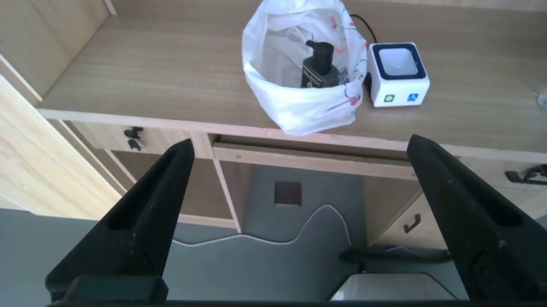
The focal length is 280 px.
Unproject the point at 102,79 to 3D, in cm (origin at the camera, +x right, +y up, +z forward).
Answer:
(-33.9, 16.5, 58.2)

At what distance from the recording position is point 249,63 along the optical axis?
0.450 meters

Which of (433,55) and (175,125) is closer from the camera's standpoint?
(175,125)

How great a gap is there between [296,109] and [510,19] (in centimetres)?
69.1

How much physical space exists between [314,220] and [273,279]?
274 mm

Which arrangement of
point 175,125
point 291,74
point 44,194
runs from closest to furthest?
point 175,125 < point 291,74 < point 44,194

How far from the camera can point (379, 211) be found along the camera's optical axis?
0.987 metres

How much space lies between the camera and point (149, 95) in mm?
555

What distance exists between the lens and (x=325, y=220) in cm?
115.1

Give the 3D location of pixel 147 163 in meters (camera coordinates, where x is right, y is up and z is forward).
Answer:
(-0.375, -0.007, 0.878)

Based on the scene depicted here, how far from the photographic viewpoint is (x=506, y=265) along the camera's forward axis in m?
0.074

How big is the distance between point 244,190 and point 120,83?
613mm

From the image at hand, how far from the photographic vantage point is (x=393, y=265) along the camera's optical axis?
1.071 m

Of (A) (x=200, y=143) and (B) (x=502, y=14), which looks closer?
(A) (x=200, y=143)

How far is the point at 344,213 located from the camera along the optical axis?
1.167 m

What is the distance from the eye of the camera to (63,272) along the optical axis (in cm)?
7.1

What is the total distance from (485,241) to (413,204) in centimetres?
72.0

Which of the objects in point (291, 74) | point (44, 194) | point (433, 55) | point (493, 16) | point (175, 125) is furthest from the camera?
point (44, 194)

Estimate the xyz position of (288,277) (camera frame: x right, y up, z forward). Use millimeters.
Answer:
(63, -421, 1040)

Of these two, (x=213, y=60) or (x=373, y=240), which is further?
(x=373, y=240)

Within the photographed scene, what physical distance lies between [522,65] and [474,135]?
0.267 metres

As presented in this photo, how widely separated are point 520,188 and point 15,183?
132.5cm

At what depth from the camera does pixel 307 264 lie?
41.86 inches
